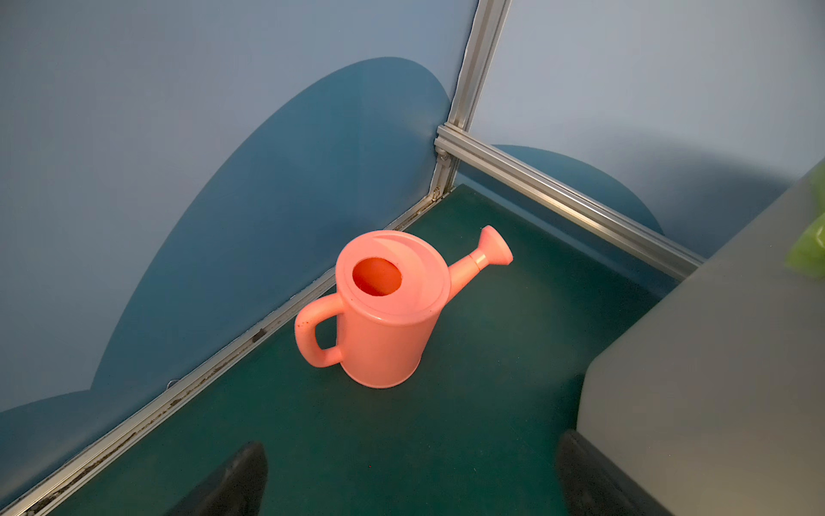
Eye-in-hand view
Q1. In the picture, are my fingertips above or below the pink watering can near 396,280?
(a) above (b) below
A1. b

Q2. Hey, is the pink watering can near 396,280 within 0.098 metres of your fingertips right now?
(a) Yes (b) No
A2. b

